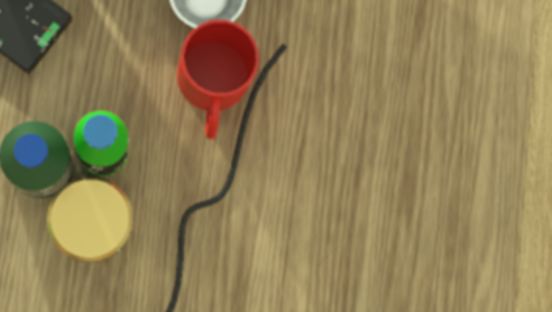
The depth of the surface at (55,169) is 1.15 m.
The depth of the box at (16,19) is 1.24 m.
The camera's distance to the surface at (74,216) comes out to 1.22 m.
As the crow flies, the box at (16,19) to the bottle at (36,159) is 0.20 m.
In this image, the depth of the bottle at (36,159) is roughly 1.12 m.
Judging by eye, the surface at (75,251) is 1.21 m from the camera.
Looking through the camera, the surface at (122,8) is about 1.28 m away.
